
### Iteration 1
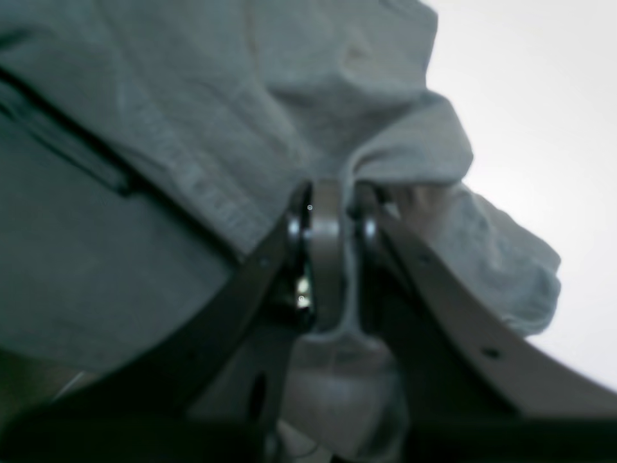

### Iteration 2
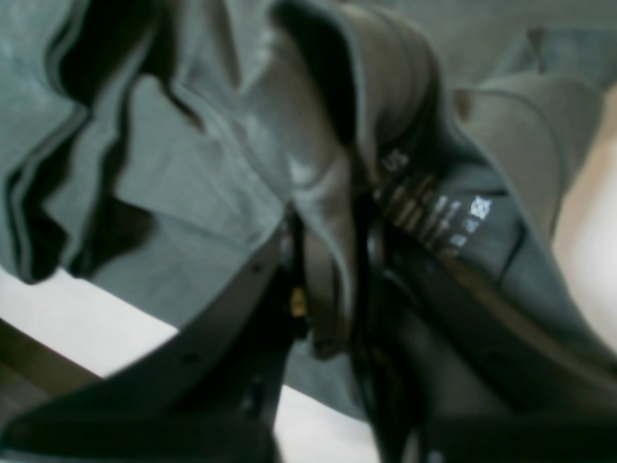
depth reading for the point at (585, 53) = 4.2 inches.
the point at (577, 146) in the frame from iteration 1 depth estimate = 10.3 inches.
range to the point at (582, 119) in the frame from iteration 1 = 10.4 inches.
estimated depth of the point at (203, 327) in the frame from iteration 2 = 2.6 inches.
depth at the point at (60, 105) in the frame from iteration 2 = 6.1 inches.
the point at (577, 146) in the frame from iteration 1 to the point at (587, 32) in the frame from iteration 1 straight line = 3.5 inches.
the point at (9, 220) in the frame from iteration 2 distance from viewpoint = 6.5 inches.
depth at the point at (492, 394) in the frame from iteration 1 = 1.9 inches.
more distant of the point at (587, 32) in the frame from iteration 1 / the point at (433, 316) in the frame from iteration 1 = The point at (587, 32) in the frame from iteration 1.
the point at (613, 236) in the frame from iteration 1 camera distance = 11.9 inches.
